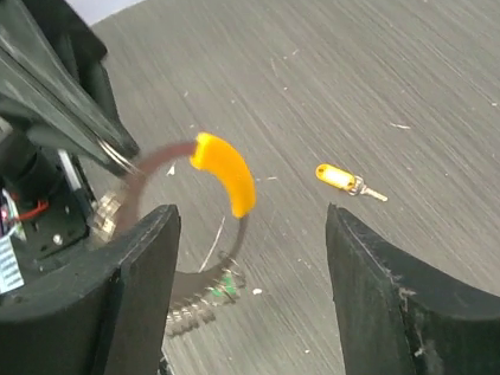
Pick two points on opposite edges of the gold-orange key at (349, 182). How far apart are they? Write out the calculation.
Physical span ≈ 8.7 cm
Opposite edges: (317, 170), (386, 197)
Span in pixels = sqrt((386 - 317)^2 + (197 - 170)^2) = 74 px
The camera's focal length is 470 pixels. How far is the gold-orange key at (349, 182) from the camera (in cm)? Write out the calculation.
Distance = focal length * physical span / span in pixels = 470 * 8.7 / 74 = 55.3 cm
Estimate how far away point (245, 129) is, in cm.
60.7
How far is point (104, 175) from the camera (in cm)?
59.7
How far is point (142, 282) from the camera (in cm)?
10.5
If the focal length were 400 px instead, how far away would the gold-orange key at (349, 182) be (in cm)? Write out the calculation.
Distance = focal length * physical span / span in pixels = 400 * 8.7 / 74 = 47.0 cm
